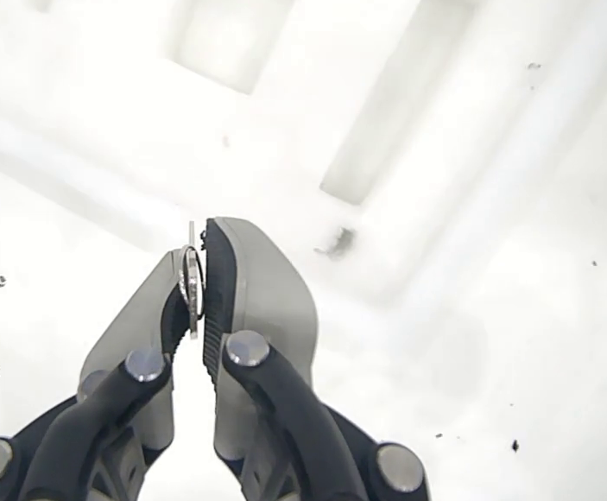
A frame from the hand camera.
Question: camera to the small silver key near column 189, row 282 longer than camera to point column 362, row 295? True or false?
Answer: false

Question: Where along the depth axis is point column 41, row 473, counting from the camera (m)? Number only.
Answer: 0.058

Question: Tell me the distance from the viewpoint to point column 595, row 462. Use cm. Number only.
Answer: 27.2

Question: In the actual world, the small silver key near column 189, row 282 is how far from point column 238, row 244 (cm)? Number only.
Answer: 1.6

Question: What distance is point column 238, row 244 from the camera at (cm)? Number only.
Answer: 10.5

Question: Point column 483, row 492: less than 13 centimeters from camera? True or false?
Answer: false

